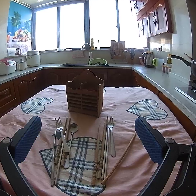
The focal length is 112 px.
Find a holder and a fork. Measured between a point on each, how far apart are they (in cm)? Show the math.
Holder: pixel (84, 97), depth ≈ 45.3 cm
Fork: pixel (62, 135), depth ≈ 34.0 cm
Offset across the image ≈ 13.8 cm
Depth offset = 45.3 - 34.0 = 11.3 cm
Distance = sqrt(offset across the image^2 + depth offset^2) = sqrt(13.8^2 + 11.3^2) = 17.8 cm
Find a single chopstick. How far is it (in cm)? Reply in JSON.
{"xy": [119, 157], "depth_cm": 24.6}
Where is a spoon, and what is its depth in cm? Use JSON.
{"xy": [73, 127], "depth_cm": 36.6}
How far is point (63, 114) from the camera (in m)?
0.474
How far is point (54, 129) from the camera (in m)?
0.372
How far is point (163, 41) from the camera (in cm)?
143.2
